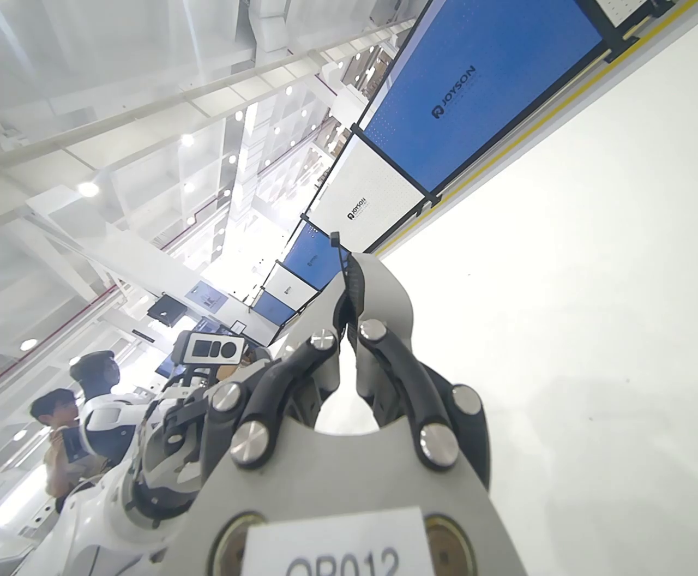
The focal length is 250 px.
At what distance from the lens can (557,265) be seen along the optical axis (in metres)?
0.216

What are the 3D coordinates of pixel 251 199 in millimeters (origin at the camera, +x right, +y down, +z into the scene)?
(-2577, -1584, 5408)

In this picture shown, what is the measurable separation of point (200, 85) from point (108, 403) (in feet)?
14.156

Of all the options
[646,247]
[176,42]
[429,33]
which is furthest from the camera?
[176,42]

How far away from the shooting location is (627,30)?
4.088 ft

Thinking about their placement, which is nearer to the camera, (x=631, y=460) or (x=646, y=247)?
(x=631, y=460)

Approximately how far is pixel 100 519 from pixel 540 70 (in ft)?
7.343

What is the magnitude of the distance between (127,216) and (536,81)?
5.072 meters

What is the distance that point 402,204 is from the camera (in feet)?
7.356

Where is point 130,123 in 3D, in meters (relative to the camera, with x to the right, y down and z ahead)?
(-2.870, -1.790, 2.948)

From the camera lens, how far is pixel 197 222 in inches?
190.95

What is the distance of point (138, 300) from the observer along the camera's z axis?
162.00 inches

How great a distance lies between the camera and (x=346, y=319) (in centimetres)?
11.5

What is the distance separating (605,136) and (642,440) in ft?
0.984

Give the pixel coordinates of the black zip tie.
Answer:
(337, 244)

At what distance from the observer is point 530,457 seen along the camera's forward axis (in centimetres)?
14.9

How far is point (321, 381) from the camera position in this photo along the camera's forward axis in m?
0.085

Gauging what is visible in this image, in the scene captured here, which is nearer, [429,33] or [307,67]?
[429,33]
